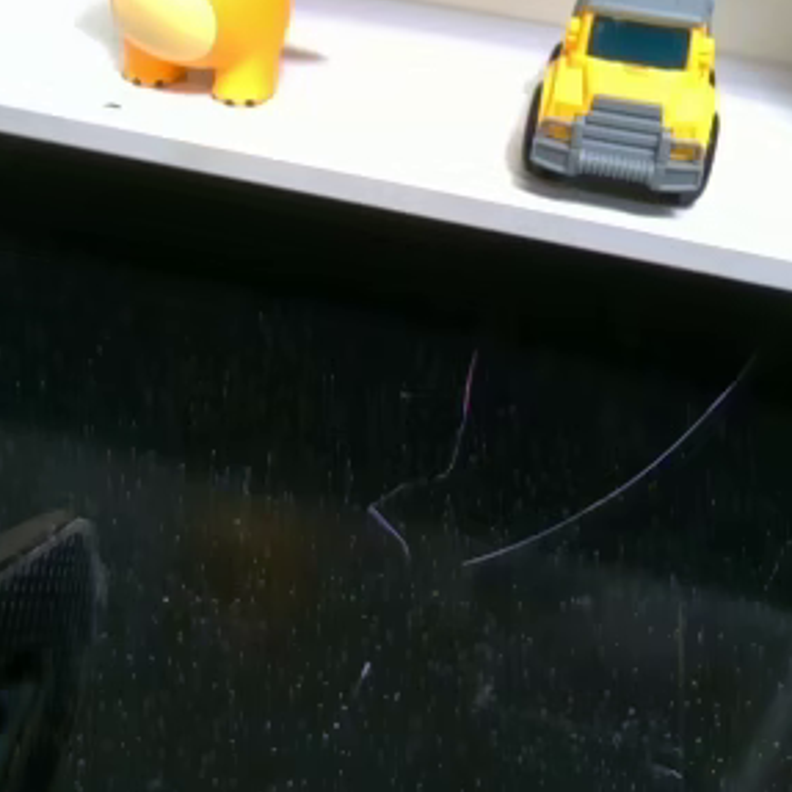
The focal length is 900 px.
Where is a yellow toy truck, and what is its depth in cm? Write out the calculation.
Pixel: (625, 122)
Endpoints: (555, 51), (712, 83)
Apparent span = √((712 − 555)² + (83 − 51)²) = 160 px
Physical span ≈ 5.2 cm
Depth = focal length × physical span ÷ apparent span = 900 × 5.2 ÷ 160 = 29.2 cm
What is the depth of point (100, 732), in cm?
23.3
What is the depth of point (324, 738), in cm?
23.9
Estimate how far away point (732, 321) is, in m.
0.42
